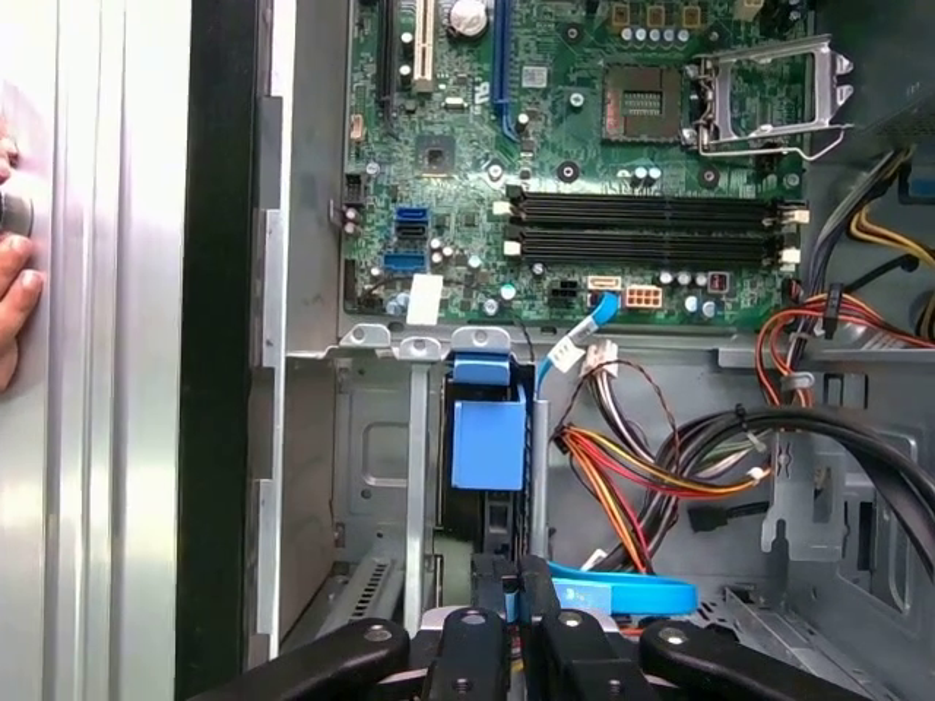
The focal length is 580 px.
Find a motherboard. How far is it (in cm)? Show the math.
Position in the image: (528, 167)
Edges: (346, 157), (802, 165)
Apparent span = √((802 - 346)² + (165 - 157)²) = 456 px
Actual span ≈ 24.4 cm
Distance from the camera = focal length · actual span / apparent span = 580 · 24.4 / 456 = 31.0 cm
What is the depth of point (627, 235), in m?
0.30
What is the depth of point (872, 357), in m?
0.24
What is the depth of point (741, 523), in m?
0.32
